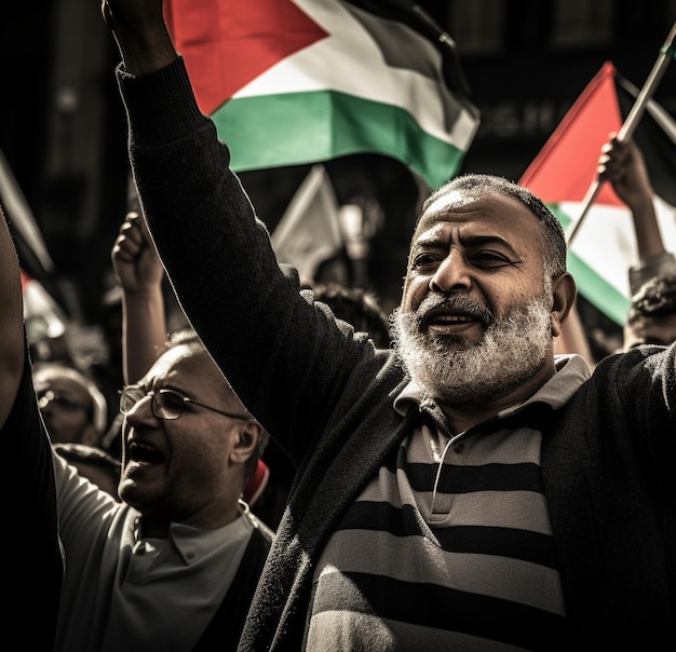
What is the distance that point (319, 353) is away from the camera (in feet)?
6.92

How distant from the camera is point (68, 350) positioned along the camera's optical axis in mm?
5992

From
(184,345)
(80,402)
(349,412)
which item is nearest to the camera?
(349,412)

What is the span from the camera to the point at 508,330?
202 cm

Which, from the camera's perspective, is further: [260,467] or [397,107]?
[397,107]

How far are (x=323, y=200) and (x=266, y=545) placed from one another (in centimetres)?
337

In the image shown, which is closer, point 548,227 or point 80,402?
point 548,227

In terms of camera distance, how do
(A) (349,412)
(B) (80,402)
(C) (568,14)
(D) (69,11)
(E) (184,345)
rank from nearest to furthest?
(A) (349,412), (E) (184,345), (B) (80,402), (C) (568,14), (D) (69,11)

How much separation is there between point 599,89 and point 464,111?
0.76m

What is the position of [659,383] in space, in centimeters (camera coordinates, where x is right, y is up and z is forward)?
(56, -10, 180)

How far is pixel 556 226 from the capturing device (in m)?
2.25

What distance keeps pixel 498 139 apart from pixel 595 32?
2.37 m

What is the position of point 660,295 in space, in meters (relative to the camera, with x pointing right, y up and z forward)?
(0.98, 0.09, 3.16)

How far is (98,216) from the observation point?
19.5 meters

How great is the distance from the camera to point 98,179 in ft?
64.8

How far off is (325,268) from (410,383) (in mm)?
7488

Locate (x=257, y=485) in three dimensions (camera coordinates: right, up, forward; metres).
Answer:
(-0.24, -0.47, 3.07)

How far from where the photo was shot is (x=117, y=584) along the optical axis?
2395 millimetres

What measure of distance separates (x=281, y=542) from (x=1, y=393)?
2.07ft

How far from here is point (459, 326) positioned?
205cm

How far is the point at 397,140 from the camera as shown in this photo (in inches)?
156

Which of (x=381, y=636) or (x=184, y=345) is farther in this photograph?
(x=184, y=345)

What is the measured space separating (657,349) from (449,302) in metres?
0.41
